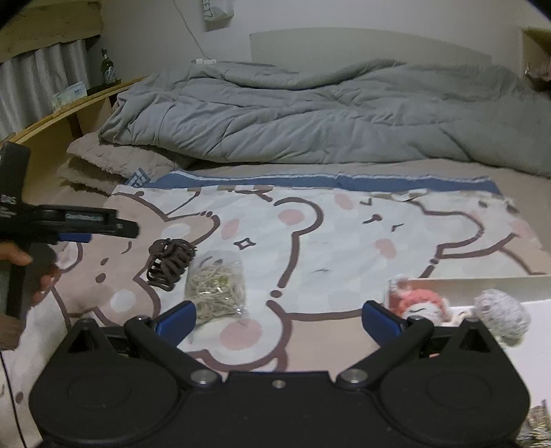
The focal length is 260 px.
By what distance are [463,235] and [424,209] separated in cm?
9.1

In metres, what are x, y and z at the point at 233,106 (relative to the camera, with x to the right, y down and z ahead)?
(-0.148, -0.410, 0.707)

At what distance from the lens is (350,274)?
337mm

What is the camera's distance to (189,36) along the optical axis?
2.910 ft

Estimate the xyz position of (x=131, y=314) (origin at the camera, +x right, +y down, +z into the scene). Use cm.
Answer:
(-21.7, 10.9, 31.6)

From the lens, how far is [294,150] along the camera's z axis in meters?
0.643

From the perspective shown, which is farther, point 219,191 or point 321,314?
point 219,191

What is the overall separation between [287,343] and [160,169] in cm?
61.9

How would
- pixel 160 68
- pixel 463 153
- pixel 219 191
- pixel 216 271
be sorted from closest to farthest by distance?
pixel 216 271 → pixel 219 191 → pixel 463 153 → pixel 160 68

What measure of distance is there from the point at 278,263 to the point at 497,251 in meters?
0.363

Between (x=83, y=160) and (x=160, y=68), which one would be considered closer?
(x=83, y=160)

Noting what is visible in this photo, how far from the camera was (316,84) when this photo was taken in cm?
82.0

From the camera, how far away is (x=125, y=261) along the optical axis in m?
0.416

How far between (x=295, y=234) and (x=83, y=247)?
1.490 ft

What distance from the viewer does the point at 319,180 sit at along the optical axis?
0.547 meters

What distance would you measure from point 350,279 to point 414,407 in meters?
0.297

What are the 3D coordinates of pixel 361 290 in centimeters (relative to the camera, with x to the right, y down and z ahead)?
(10.3, 6.6, 31.6)

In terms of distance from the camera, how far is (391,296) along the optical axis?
0.821 ft

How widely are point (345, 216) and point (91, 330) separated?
40.9 centimetres

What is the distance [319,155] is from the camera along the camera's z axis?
0.640m

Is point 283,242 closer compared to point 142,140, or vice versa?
point 283,242

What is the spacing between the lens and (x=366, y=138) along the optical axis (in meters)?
0.609

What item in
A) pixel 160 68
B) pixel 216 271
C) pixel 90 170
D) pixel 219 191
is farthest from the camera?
pixel 160 68
